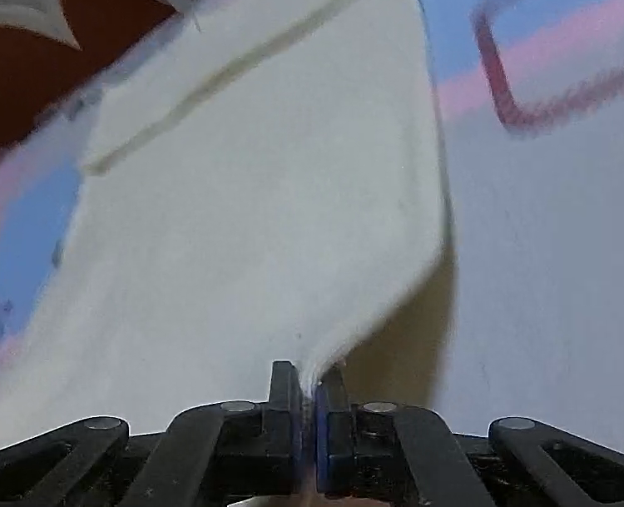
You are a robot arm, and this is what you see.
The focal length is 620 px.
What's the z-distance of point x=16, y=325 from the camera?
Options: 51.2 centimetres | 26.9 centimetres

51.2 centimetres

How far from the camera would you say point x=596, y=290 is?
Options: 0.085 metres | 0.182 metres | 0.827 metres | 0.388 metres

0.182 metres

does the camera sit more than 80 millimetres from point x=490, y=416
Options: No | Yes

Yes

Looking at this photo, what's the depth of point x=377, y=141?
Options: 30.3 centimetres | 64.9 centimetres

30.3 centimetres

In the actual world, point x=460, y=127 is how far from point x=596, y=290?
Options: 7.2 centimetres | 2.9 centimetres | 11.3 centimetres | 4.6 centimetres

11.3 centimetres

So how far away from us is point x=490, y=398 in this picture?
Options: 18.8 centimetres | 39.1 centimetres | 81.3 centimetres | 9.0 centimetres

18.8 centimetres

